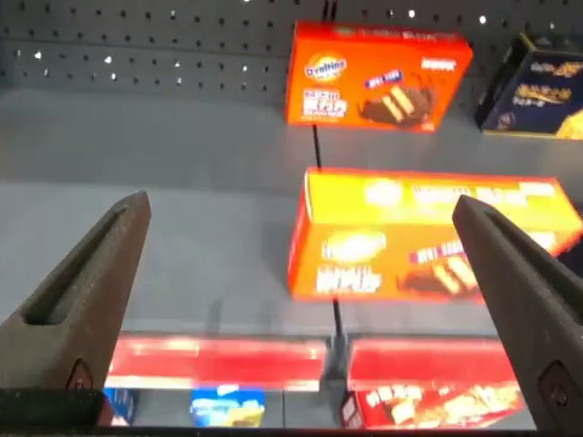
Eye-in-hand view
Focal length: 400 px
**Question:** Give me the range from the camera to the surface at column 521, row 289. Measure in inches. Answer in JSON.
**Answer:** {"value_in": 3.6}

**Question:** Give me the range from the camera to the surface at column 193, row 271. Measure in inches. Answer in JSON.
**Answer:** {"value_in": 12.6}

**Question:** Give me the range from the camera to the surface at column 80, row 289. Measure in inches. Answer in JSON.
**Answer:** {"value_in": 3.3}

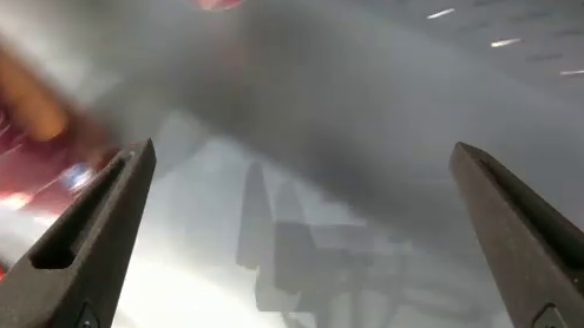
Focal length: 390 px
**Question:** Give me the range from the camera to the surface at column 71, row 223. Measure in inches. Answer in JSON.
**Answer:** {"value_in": 3.3}

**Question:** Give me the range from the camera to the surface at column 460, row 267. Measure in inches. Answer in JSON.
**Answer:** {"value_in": 9.7}

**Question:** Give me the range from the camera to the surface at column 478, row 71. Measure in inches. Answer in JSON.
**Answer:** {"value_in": 11.7}

